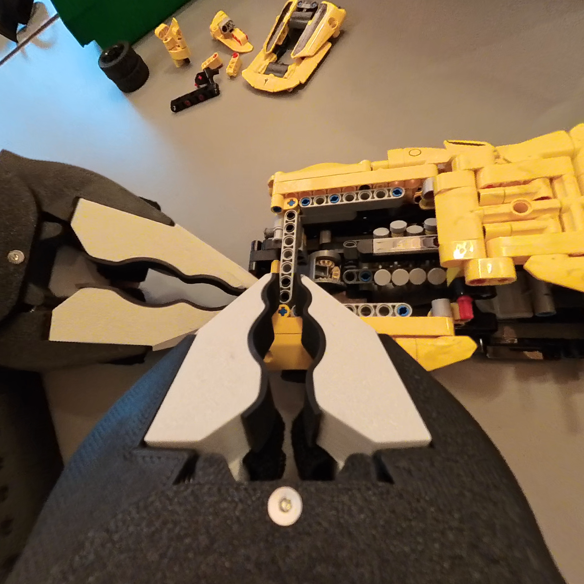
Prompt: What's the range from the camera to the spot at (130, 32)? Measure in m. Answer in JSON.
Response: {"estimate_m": 0.378}

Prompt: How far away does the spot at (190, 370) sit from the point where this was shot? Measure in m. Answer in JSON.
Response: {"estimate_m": 0.080}

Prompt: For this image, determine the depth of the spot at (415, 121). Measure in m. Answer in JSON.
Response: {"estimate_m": 0.223}

